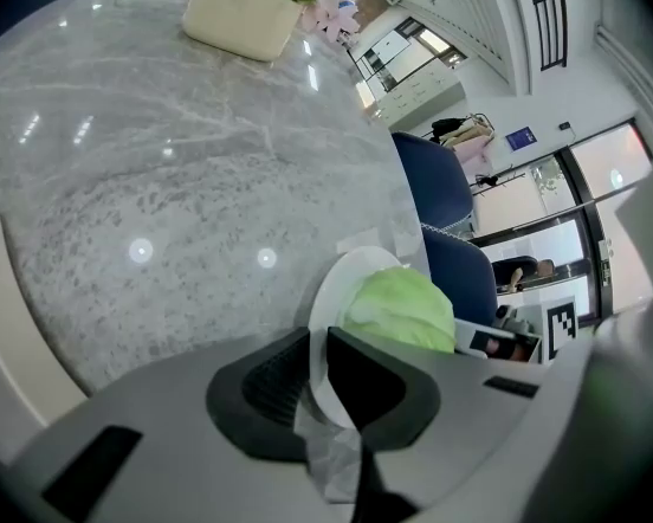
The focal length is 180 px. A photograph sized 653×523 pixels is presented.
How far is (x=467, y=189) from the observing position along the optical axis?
0.446 meters

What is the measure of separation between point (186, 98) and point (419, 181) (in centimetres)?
59.9

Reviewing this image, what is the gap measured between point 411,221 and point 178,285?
0.292 m

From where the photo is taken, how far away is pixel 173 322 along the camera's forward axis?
0.219 ft

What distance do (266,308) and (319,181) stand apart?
0.112m

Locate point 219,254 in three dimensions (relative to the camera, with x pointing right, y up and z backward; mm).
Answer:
(-57, 3, -87)

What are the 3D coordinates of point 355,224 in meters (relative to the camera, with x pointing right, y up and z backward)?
(0.028, 0.036, -0.168)

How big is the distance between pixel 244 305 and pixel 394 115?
4.050 meters

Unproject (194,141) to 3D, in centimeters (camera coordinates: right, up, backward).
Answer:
(-8.3, 7.4, -8.1)

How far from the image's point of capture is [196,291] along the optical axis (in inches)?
3.02

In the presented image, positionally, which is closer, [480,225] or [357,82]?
[357,82]

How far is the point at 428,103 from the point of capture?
7.289 ft

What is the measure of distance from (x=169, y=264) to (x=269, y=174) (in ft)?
0.283

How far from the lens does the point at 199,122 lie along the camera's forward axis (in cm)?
8.3

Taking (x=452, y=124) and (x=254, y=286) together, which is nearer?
(x=254, y=286)

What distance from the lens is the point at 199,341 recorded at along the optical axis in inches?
2.88

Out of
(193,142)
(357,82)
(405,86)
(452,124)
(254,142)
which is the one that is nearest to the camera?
(193,142)

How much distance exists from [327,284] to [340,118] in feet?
0.722

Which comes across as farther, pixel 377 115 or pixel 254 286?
pixel 377 115

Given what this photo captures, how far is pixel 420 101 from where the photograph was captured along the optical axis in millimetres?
2270

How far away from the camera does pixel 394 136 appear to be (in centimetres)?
55.5

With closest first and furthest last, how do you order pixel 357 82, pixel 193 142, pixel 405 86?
pixel 193 142
pixel 357 82
pixel 405 86

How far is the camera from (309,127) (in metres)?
0.153
